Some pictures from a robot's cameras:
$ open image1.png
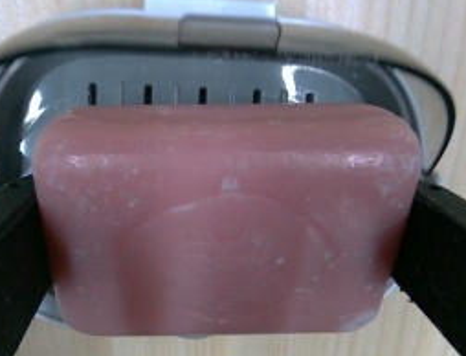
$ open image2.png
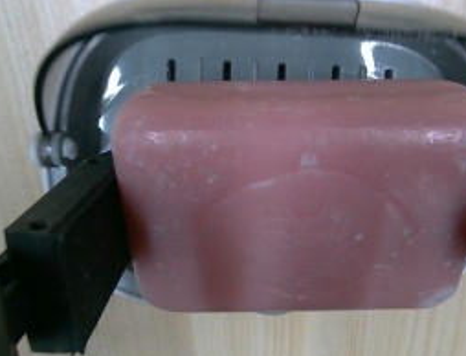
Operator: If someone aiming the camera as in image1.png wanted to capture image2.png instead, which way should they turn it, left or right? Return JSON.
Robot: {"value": "left"}
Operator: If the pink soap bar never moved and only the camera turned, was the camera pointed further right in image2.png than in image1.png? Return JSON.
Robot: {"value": "no"}
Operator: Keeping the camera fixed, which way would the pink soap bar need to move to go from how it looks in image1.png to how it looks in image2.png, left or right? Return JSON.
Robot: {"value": "right"}
